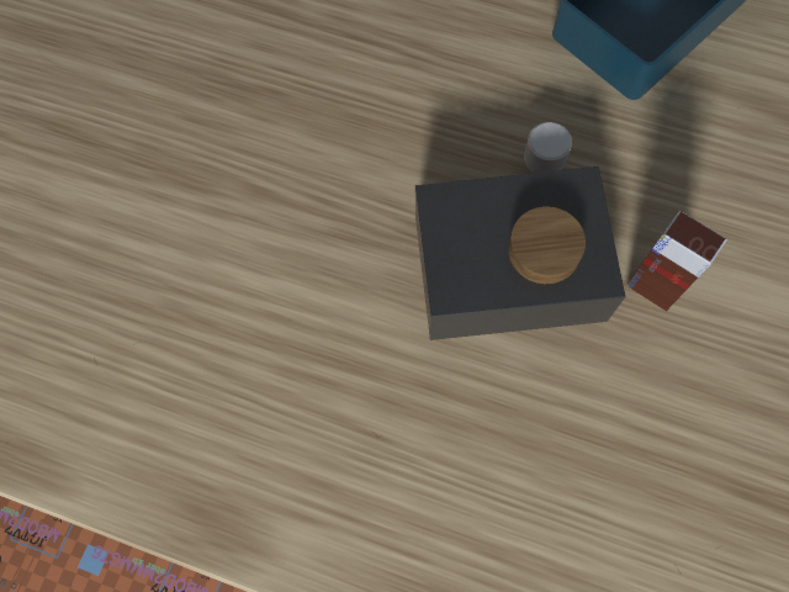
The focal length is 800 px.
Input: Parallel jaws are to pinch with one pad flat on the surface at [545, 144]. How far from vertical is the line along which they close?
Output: about 0°
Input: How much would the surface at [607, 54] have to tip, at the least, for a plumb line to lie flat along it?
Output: about 0°
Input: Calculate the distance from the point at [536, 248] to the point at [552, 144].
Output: about 8.8 centimeters
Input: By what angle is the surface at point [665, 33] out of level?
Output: about 0°
